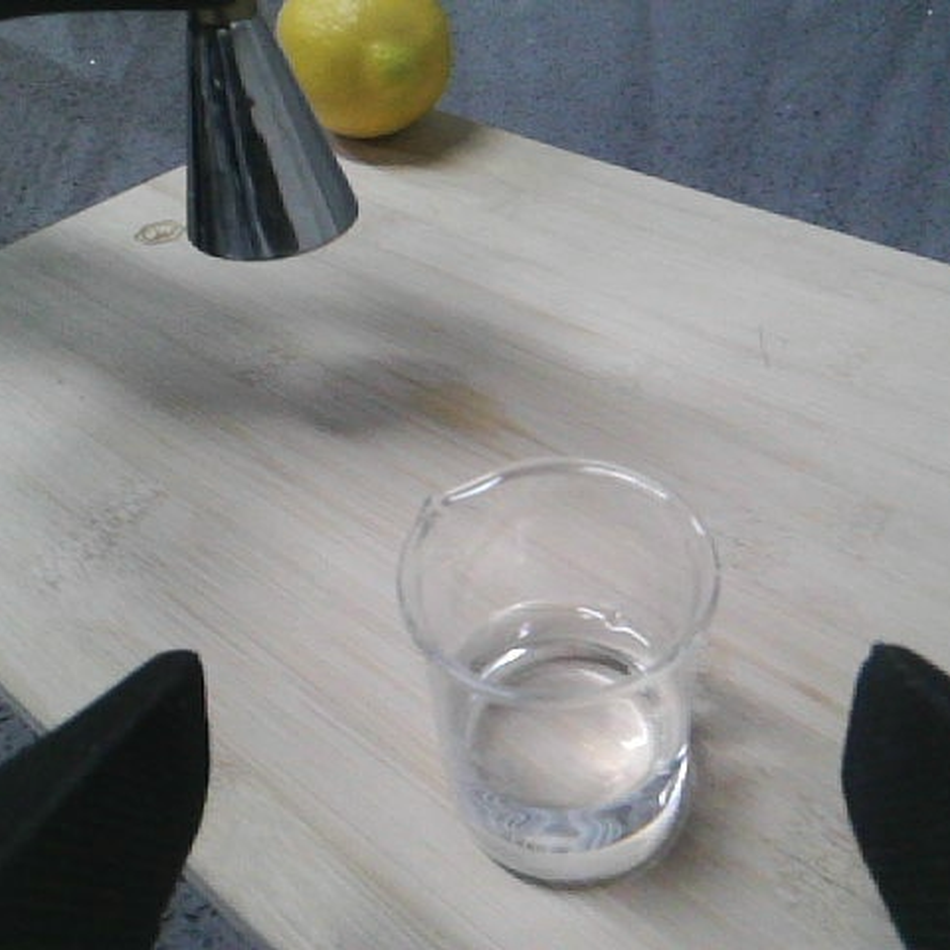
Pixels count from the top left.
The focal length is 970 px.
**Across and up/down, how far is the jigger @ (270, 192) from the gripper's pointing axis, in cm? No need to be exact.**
left by 6cm, up by 5cm

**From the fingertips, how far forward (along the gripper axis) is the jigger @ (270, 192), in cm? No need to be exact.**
13cm

